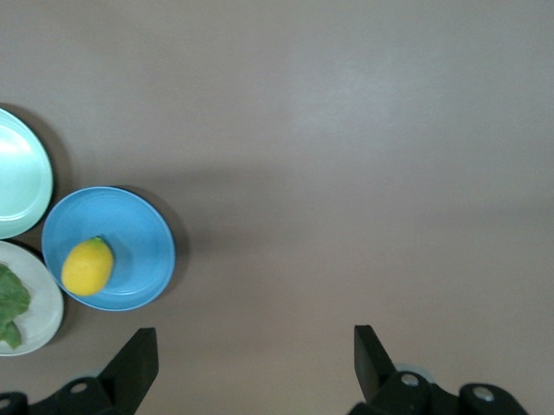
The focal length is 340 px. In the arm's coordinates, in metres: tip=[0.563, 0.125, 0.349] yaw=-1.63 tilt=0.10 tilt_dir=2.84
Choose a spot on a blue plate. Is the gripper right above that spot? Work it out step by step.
Blue plate: pixel (112, 213)
Going straight down, the gripper lands at: (274, 201)
Gap right in the picture ≈ -0.240 m
Gap up in the picture ≈ -0.016 m
Picture right, in the arm's axes = (cos(yaw), sin(yaw)) = (cos(-1.63), sin(-1.63)) = (-0.059, -0.998)
Picture up, in the arm's axes = (-sin(yaw), cos(yaw)) = (0.998, -0.059)
Move = gap right × picture right + gap up × picture up = -0.240 × (-0.059, -0.998) + (-0.016) × (0.998, -0.059) = (-0.002, 0.240) m
Target = tip + move = (0.563, 0.125) + (-0.002, 0.240) = (0.561, 0.365) m
Length of the move = √((-0.002)² + 0.240²) = 0.240 m
Lined up (within 0.02 m)? 0.240 ≥ 0.02, so no
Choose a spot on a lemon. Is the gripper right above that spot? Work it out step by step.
Lemon: pixel (87, 267)
Going straight down, the gripper lands at: (274, 201)
Gap right in the picture ≈ -0.254 m
Gap up in the picture ≈ -0.078 m
Picture right, in the arm's axes = (cos(yaw), sin(yaw)) = (cos(-1.63), sin(-1.63)) = (-0.059, -0.998)
Picture up, in the arm's axes = (-sin(yaw), cos(yaw)) = (0.998, -0.059)
Move = gap right × picture right + gap up × picture up = -0.254 × (-0.059, -0.998) + (-0.078) × (0.998, -0.059) = (-0.063, 0.258) m
Target = tip + move = (0.563, 0.125) + (-0.063, 0.258) = (0.500, 0.383) m
Length of the move = √((-0.063)² + 0.258²) = 0.266 m
Lined up (within 0.02 m)? 0.266 ≥ 0.02, so no
